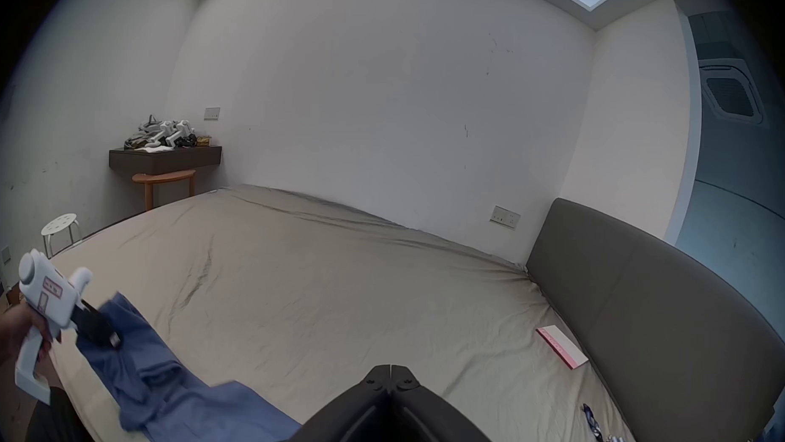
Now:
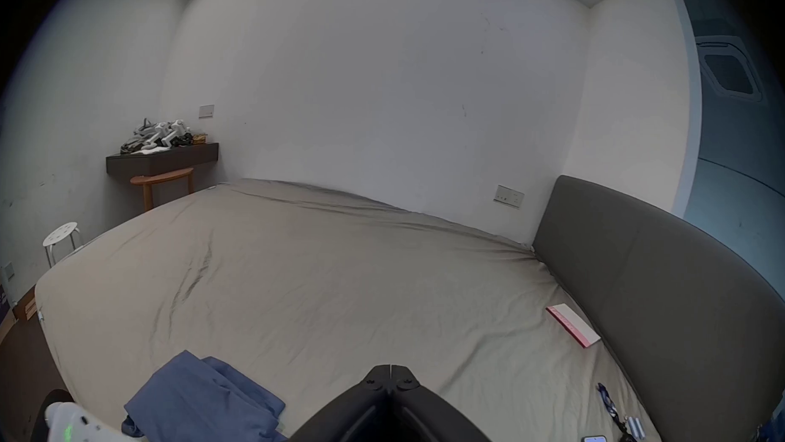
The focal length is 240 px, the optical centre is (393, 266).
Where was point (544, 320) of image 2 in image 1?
[533, 342]
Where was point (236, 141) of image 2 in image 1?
[239, 146]
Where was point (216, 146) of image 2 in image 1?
[219, 149]
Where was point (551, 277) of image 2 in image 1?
[542, 298]
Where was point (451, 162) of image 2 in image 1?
[450, 181]
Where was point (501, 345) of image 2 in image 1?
[490, 365]
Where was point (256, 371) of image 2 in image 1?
[255, 382]
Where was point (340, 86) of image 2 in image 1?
[346, 99]
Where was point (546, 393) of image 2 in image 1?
[531, 413]
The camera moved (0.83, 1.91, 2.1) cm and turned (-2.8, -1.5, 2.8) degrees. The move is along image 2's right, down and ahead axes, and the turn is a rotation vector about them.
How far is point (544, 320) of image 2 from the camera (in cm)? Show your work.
Match in image 1: (533, 342)
Lens distortion: too large to triangulate
Depth: about 67.3 cm
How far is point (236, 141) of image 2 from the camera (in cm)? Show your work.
Match in image 1: (239, 146)
Lens distortion: too large to triangulate
Depth: about 128.3 cm
